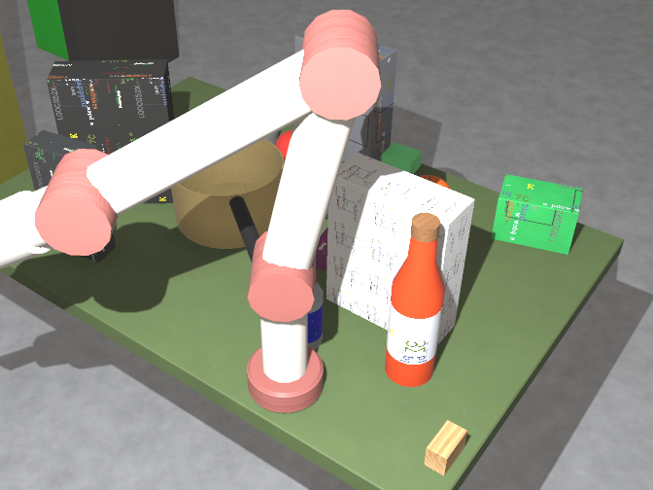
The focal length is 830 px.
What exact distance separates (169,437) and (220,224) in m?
0.855

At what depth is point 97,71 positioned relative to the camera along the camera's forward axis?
116.0 cm

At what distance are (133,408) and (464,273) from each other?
1048 millimetres

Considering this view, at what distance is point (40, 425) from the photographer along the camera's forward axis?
1.876 meters

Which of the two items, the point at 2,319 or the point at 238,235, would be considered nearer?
the point at 238,235

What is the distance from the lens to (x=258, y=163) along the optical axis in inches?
50.73

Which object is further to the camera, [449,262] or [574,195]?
[574,195]

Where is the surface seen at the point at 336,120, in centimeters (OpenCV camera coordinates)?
(0.9, -11.2, 73.8)

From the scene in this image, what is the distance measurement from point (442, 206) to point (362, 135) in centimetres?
41.1

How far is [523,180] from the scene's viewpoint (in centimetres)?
121.7

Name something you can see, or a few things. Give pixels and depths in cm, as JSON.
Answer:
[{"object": "pot", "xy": [220, 212], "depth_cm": 115.8}, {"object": "box", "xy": [384, 234], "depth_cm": 98.9}, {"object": "block", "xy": [402, 157], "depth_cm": 134.1}]

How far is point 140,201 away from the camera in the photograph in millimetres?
755

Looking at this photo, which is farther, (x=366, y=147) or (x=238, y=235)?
(x=366, y=147)

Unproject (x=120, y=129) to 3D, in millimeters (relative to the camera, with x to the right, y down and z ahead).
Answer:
(-300, -168, 1196)

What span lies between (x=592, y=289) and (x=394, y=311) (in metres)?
0.365

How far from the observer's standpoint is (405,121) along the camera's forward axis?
293.9cm

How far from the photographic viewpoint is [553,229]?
118.5cm

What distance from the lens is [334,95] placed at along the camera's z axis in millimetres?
709
